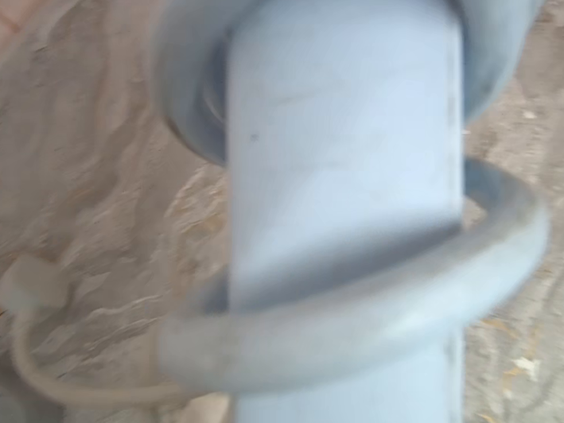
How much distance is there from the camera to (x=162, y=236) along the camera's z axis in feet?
0.912

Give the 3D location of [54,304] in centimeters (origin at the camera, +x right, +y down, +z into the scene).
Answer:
(-14.5, 5.6, 28.2)

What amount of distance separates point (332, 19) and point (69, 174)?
29.5 centimetres

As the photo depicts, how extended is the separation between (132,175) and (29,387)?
0.138 metres

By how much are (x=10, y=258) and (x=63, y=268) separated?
41mm

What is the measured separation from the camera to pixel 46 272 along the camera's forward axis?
0.946ft

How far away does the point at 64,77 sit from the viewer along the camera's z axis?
324 mm

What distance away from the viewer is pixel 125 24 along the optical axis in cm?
32.5

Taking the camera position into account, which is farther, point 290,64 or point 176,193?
point 176,193

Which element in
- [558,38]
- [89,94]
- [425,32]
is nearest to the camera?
[425,32]

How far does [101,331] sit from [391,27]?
0.890ft

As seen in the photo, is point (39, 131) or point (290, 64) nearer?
point (290, 64)

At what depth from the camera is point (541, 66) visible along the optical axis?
0.249 meters

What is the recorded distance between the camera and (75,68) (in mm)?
324

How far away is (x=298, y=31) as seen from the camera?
0.054 metres

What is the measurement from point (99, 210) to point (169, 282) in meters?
0.072

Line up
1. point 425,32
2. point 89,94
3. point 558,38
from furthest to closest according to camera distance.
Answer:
point 89,94 > point 558,38 > point 425,32

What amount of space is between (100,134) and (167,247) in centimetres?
9.8

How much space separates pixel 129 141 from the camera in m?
0.299

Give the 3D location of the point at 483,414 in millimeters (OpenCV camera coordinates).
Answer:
(117, 110, 213)

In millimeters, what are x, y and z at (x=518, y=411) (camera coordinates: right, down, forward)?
(137, 108, 209)

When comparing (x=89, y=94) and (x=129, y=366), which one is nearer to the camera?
(x=129, y=366)

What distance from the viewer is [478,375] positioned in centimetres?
21.8
